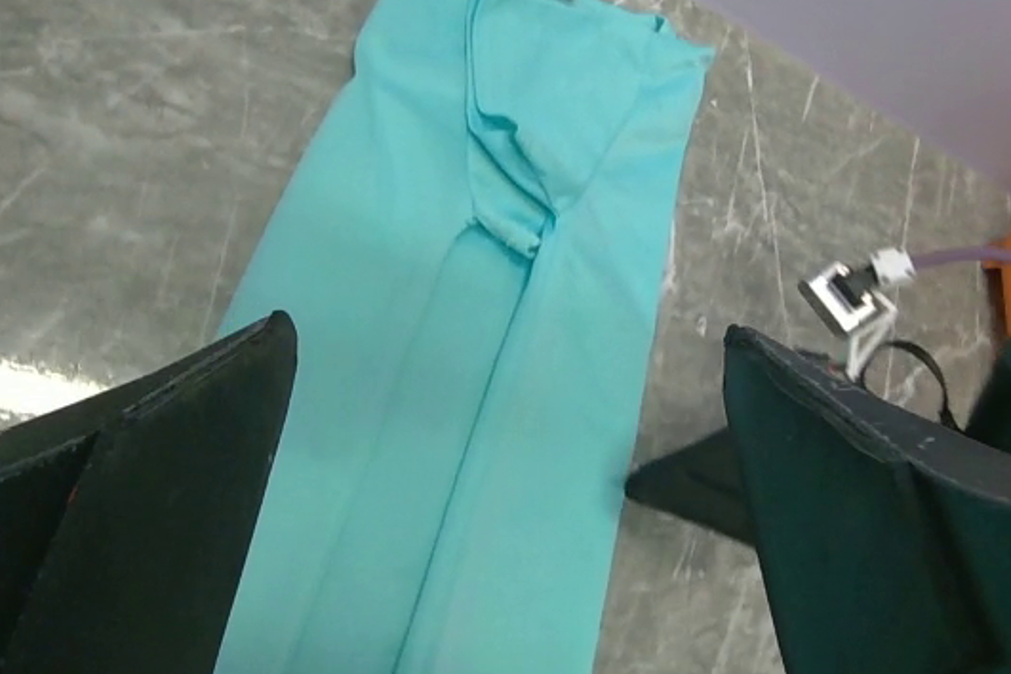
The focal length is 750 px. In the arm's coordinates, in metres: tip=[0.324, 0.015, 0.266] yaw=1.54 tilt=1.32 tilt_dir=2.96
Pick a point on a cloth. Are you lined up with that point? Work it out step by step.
Cloth: pixel (459, 254)
Spot straight below the gripper: (251, 465)
Offset right in the image ≈ 0.099 m
Offset up in the image ≈ 0.128 m
Image right, in the arm's axes = (cos(yaw), sin(yaw)) = (cos(1.54), sin(1.54)) = (0.031, 1.000)
Image up, in the arm's axes = (-sin(yaw), cos(yaw)) = (-1.000, 0.031)
Move = offset right · image right + offset up · image up = 0.099 · (0.031, 1.000) + 0.128 · (-1.000, 0.031) = (-0.125, 0.103) m
Goal = tip + move = (0.324, 0.015) + (-0.125, 0.103) = (0.199, 0.118) m
Distance to move = √((-0.125)² + 0.103²) = 0.162 m
Lined up (within 0.02 m)? 0.162 ≥ 0.02, so no
